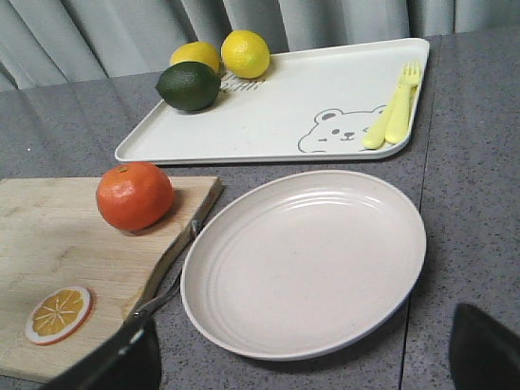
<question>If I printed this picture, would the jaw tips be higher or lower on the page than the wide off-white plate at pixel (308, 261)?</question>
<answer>Lower.</answer>
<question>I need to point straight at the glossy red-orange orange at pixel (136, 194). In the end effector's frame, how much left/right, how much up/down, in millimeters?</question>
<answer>158 millimetres left, 63 millimetres down.</answer>
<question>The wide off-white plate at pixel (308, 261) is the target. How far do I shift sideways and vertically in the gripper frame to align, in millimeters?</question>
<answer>5 millimetres right, 100 millimetres down.</answer>
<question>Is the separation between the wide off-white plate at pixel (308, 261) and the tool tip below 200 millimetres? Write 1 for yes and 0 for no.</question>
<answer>0</answer>
